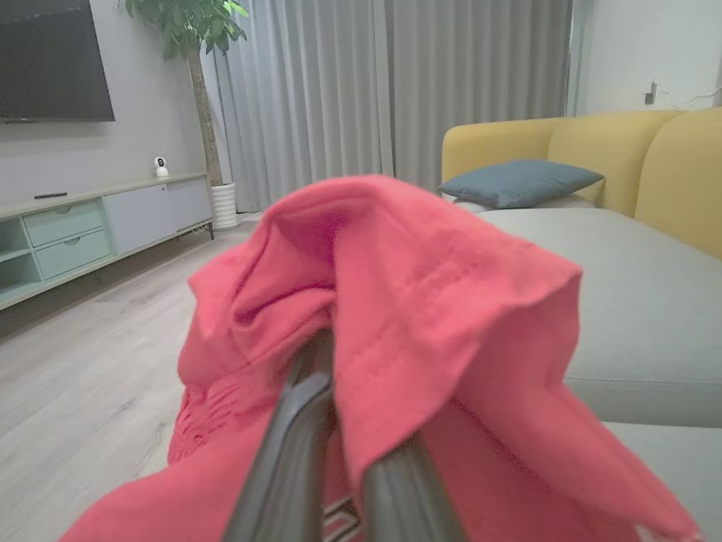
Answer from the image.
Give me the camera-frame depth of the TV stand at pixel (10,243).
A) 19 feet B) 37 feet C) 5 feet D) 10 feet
C
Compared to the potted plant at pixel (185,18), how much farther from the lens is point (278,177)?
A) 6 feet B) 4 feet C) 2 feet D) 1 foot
B
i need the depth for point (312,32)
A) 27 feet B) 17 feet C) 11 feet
C
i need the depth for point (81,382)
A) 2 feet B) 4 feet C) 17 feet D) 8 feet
B
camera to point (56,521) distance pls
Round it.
2 feet
